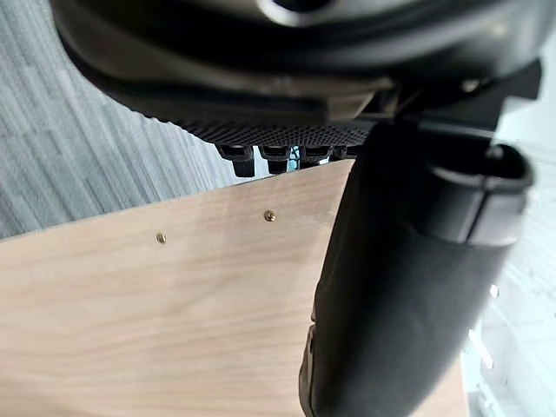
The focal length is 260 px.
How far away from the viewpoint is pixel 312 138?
0.247 feet

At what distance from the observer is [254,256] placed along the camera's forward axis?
19.9cm

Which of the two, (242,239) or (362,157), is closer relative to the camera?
(362,157)

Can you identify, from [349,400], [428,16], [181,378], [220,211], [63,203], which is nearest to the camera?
[428,16]

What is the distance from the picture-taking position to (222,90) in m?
0.049

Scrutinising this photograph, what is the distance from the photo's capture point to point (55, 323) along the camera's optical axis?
246 millimetres

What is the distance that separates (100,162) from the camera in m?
0.922

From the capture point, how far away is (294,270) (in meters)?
0.196

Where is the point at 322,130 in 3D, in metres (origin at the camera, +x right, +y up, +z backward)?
(0.008, 0.023, -0.067)

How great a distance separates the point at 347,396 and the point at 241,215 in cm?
14.5

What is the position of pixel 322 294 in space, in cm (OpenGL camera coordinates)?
(0.8, -1.9, -6.7)

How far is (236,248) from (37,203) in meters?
0.844

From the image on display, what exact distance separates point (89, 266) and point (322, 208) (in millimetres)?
206

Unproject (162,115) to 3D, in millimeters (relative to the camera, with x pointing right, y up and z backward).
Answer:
(-30, 25, -61)

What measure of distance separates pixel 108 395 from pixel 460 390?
0.319 m

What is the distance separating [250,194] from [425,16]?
0.159 meters

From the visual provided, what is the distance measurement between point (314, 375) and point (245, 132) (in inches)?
2.80

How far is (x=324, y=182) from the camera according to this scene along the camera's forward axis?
0.180 metres

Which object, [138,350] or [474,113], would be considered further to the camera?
[138,350]

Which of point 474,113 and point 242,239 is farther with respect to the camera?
point 242,239

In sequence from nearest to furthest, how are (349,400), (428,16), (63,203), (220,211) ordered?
(428,16)
(349,400)
(220,211)
(63,203)

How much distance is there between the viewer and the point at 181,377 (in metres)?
0.236

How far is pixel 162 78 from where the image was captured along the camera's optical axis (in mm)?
48
